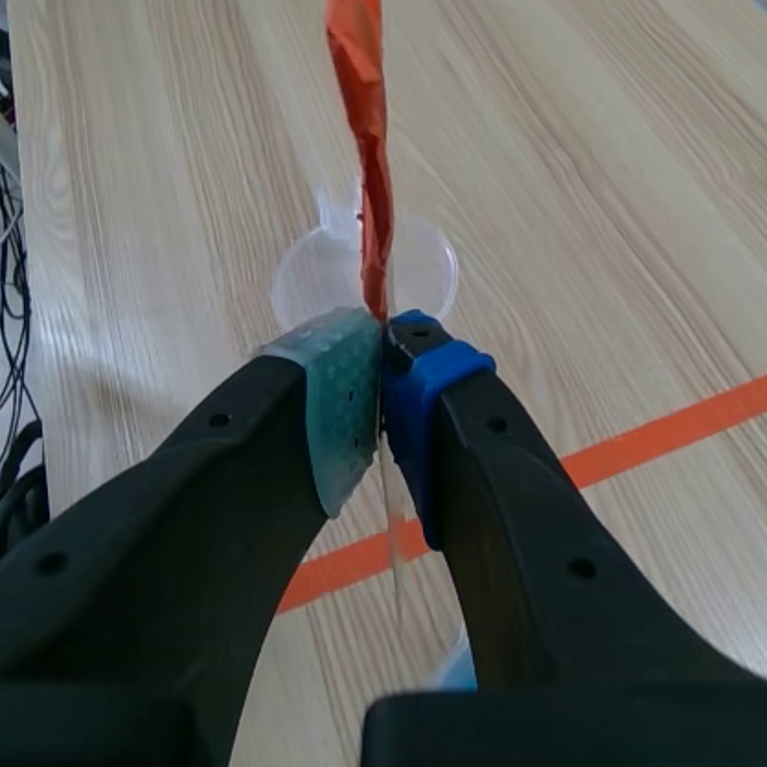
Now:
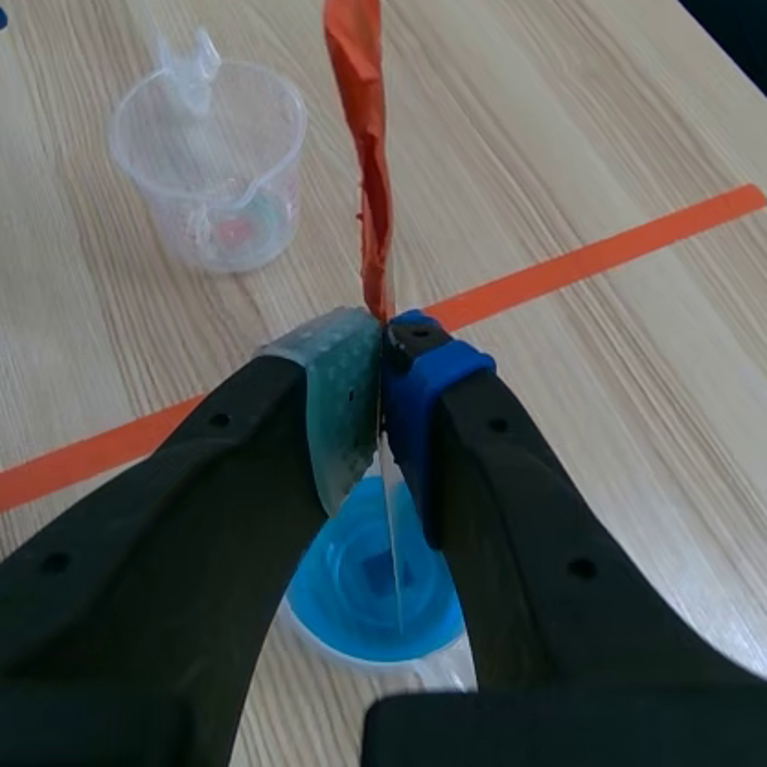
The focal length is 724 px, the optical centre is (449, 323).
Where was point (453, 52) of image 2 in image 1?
[605, 167]
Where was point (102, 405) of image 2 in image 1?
hidden
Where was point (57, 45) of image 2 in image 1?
[231, 186]
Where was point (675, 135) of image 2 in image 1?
out of view
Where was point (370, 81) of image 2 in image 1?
on the gripper
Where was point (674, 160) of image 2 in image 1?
out of view
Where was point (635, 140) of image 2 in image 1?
out of view
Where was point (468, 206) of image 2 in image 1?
[624, 337]
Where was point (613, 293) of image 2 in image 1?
out of view
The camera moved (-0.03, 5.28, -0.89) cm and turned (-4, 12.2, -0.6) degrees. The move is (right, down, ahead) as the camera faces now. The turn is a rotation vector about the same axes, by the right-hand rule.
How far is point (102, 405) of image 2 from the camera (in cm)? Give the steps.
Same point in image 1: hidden, so can't triangulate
Depth by eye ≈ 37.9 cm
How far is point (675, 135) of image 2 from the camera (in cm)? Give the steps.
Same point in image 1: out of view, so can't triangulate
Depth by eye ≈ 51.2 cm
